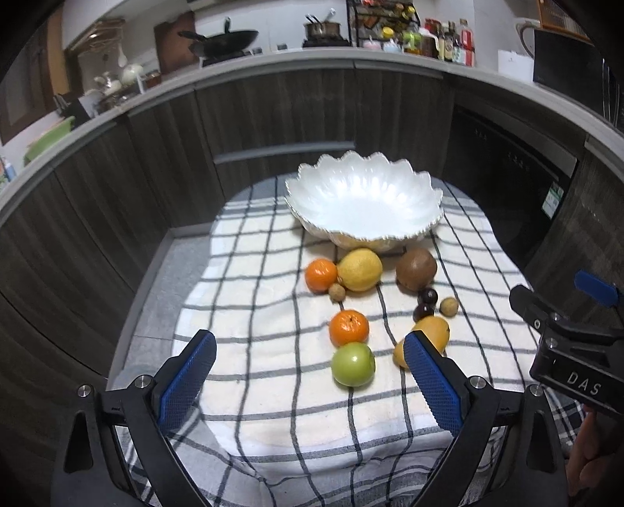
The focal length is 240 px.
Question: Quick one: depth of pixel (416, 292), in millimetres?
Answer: roughly 324 millimetres

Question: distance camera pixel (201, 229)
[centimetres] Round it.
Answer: roughly 117 centimetres

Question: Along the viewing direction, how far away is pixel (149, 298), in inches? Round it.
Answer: roughly 38 inches

